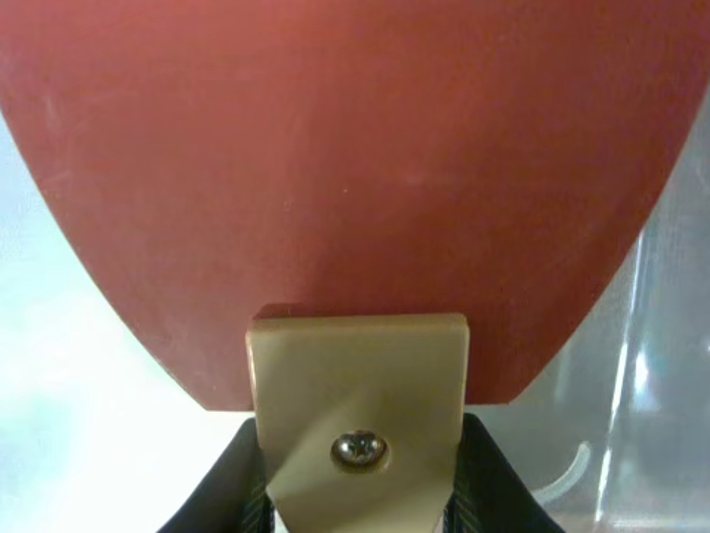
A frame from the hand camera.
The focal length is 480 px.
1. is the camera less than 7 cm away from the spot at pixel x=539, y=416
no
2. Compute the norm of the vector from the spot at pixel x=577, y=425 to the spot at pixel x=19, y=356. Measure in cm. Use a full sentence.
The 3D distance between the spot at pixel x=577, y=425 and the spot at pixel x=19, y=356 comes to 22.2 cm.
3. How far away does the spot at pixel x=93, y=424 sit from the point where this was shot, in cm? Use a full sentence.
From where the picture was taken, the spot at pixel x=93, y=424 is about 20.0 cm away.
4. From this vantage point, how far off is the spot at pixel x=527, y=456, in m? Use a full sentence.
The spot at pixel x=527, y=456 has a depth from the camera of 0.183 m.
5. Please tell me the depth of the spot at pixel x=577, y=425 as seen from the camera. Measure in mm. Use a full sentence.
The spot at pixel x=577, y=425 appears at a camera distance of 178 mm.
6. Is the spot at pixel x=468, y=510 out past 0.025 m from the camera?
yes
